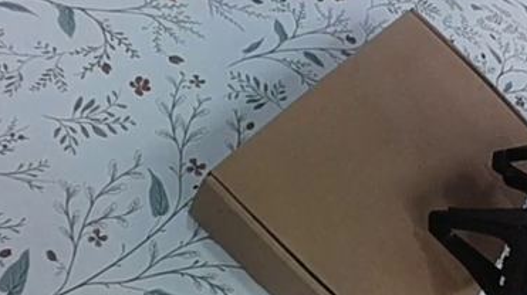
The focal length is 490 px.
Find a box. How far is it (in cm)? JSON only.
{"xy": [321, 204], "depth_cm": 29.2}
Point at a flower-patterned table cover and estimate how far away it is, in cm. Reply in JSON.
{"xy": [66, 39], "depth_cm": 35.4}
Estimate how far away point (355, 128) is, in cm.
32.7
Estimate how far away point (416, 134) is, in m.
0.345
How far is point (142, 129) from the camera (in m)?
0.343
